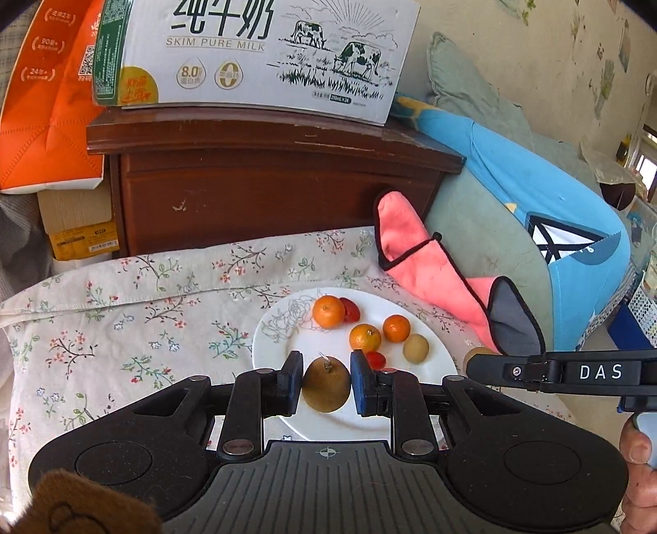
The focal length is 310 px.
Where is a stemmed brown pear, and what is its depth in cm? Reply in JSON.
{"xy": [326, 384], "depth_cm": 13.0}
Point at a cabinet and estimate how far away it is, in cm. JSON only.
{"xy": [271, 180], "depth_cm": 31.8}
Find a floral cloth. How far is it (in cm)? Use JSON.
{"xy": [123, 312], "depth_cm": 25.7}
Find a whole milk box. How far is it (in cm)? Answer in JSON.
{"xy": [254, 53], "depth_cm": 25.2}
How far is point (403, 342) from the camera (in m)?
0.318
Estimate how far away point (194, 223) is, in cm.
30.7
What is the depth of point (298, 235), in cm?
36.2
